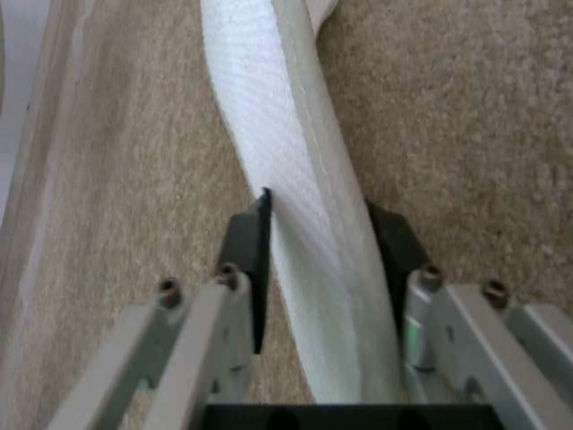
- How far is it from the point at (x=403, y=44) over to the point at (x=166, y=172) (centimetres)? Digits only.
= 20.6
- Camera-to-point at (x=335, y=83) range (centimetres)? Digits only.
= 16.1
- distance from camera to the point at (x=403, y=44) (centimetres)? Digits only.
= 14.0
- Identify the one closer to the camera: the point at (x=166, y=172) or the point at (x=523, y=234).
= point at (x=523, y=234)
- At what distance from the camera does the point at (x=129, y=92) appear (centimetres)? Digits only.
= 33.3
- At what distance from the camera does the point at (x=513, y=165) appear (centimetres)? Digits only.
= 10.7
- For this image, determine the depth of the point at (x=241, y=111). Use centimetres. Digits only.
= 16.0
